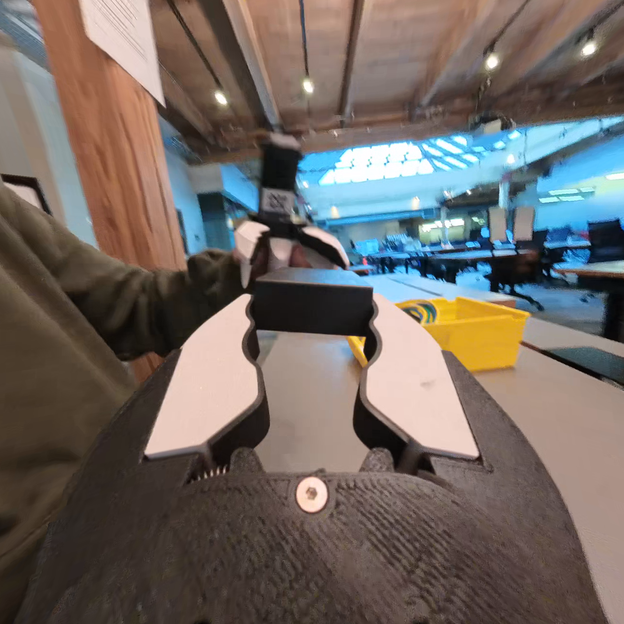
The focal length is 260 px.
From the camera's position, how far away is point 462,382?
0.079 m

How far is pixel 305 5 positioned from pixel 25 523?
4.187 metres

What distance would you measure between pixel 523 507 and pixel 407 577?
29 mm

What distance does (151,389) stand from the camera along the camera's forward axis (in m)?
0.076

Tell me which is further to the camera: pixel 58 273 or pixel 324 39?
pixel 324 39

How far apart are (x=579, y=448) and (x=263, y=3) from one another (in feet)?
13.539

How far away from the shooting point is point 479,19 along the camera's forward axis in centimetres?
275.9

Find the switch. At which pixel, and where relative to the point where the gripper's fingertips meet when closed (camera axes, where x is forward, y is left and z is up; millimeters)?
(312, 305), offset (-27, 0, -5)

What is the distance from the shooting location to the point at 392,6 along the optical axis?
2.817 meters

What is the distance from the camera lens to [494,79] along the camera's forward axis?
13.753 feet

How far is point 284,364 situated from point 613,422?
0.513 metres

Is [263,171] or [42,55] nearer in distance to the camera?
[263,171]

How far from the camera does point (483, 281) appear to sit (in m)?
4.886

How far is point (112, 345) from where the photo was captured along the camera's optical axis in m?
0.395

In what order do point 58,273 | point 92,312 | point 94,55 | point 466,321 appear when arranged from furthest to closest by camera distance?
point 94,55 > point 466,321 > point 92,312 > point 58,273

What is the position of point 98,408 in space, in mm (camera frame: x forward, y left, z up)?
(273, 223, -100)

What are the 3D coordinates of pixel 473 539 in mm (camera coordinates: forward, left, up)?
(45, -27, -39)

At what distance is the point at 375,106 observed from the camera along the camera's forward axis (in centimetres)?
464.6

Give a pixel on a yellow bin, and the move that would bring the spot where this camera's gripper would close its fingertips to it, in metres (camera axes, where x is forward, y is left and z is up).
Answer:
[479, 337], offset (0.312, -0.292, -0.053)
